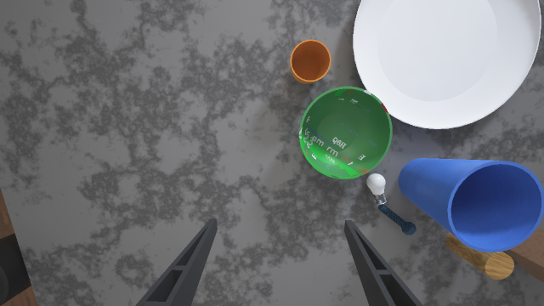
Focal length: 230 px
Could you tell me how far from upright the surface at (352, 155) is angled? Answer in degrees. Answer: About 52°
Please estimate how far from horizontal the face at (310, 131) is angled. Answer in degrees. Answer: About 38°
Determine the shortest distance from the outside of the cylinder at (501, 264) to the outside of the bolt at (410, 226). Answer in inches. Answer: About 2 in
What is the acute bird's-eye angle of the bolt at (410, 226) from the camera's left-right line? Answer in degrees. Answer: About 38°
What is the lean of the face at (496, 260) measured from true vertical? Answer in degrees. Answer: About 90°
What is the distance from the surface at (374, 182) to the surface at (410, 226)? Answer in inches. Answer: About 3 in
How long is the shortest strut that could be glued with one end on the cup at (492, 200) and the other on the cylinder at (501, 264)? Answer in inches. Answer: About 2 in
